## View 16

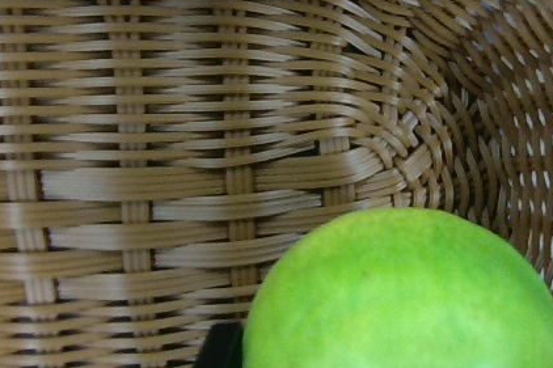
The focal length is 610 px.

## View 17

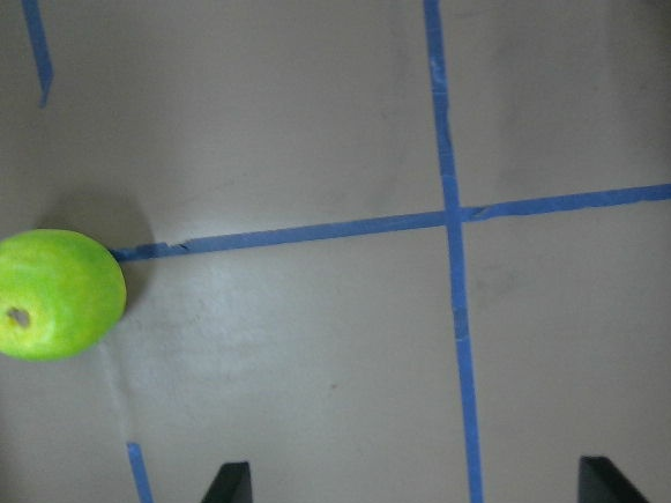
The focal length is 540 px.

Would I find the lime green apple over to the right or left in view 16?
right
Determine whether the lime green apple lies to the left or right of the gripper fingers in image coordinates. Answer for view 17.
left
